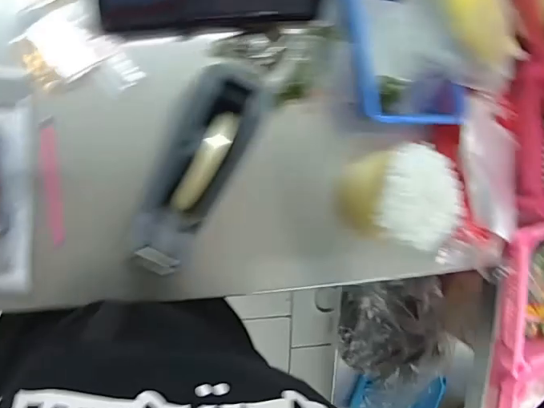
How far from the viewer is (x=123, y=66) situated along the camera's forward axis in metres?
0.482

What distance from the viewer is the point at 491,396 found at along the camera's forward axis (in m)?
0.655

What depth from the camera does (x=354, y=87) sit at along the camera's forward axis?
55.5 cm

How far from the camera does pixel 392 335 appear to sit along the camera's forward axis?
123.8 centimetres

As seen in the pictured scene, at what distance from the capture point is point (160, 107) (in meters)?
0.500

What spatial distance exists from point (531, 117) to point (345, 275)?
1.436ft

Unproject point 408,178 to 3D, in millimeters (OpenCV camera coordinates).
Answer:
(139, -26, 485)

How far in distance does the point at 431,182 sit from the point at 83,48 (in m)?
0.379

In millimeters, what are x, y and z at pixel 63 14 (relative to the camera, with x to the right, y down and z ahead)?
(-208, -205, 461)

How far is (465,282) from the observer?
1.283 metres

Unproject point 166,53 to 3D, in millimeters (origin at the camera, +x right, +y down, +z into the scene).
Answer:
(-105, -160, 498)

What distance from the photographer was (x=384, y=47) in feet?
1.714

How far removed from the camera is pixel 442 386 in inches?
53.37

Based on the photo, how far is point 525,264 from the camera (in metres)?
0.592
